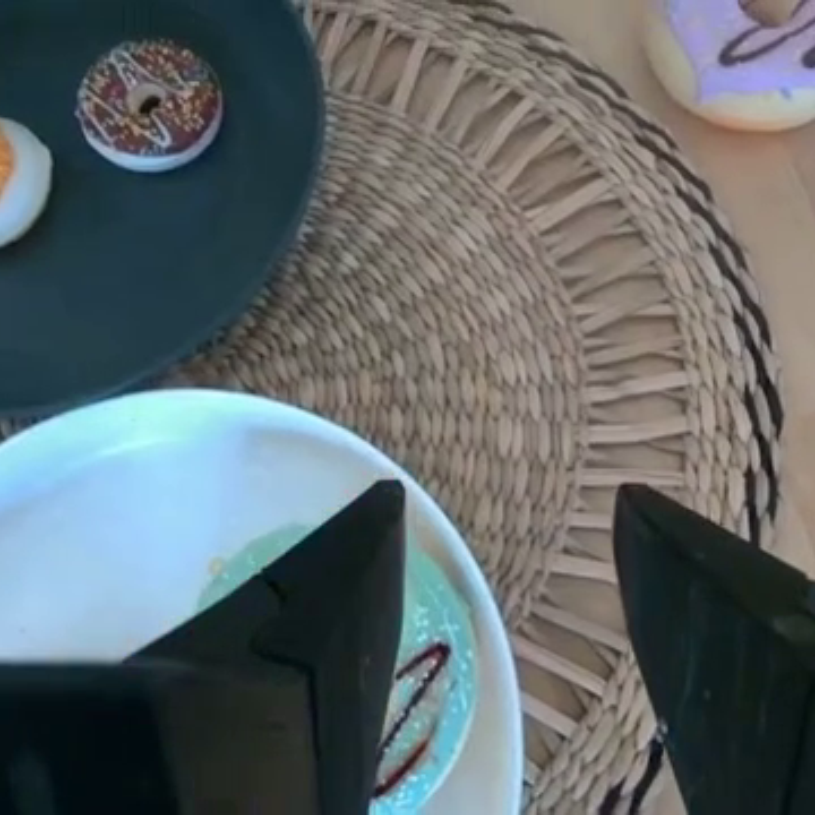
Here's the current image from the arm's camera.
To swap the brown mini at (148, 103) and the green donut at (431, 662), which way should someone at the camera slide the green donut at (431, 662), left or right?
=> Left
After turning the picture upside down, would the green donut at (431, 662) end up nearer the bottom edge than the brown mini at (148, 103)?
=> No
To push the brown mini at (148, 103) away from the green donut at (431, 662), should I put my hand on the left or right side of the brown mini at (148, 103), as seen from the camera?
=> Right
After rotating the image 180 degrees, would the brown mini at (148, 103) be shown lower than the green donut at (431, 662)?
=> Yes
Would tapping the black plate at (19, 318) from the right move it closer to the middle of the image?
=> No
